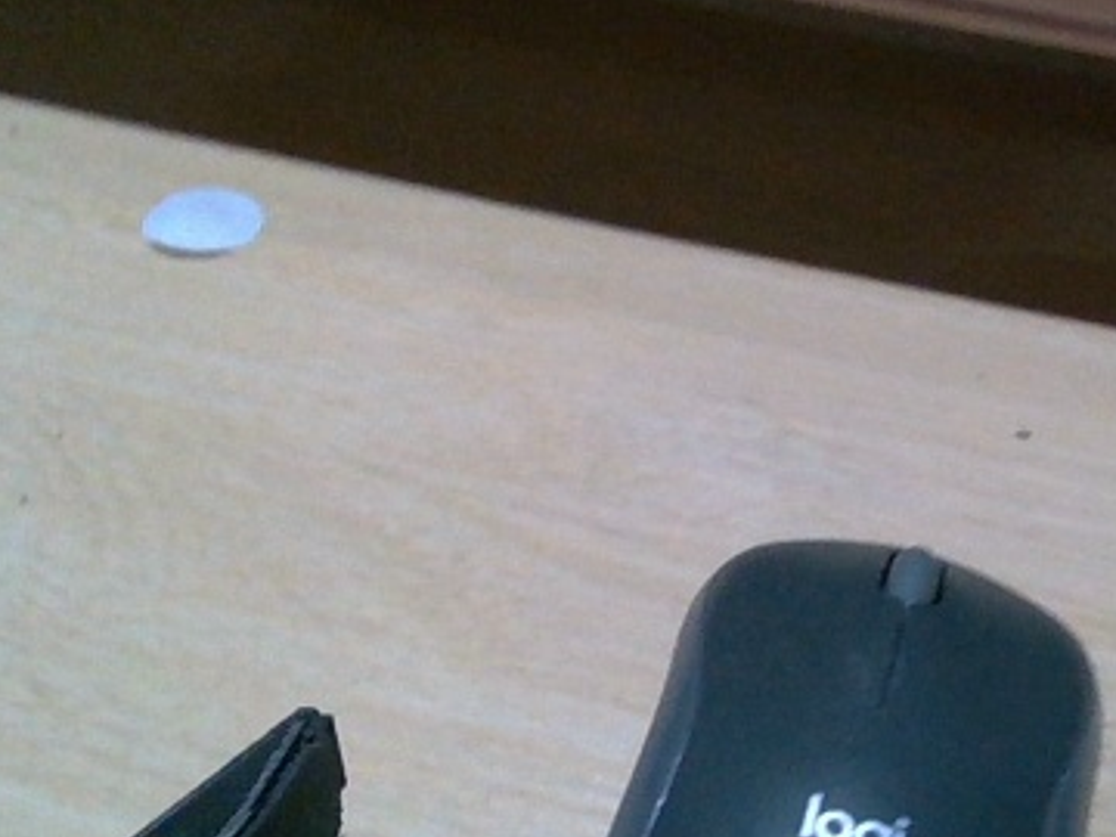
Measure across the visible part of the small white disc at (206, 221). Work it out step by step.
True size ≈ 2.5 cm
Edges: (144, 221), (265, 221)
Size in pixels = 265 − 144 = 121 px
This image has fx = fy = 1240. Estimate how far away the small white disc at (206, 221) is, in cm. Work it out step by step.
Depth = focal length × true size ÷ size in pixels = 1240 × 2.5 ÷ 121 = 25.6 cm
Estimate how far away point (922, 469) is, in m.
0.226
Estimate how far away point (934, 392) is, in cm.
24.1
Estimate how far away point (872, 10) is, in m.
0.225
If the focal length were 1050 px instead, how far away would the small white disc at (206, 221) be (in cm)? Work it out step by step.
Depth = focal length × true size ÷ size in pixels = 1050 × 2.5 ÷ 121 = 21.7 cm
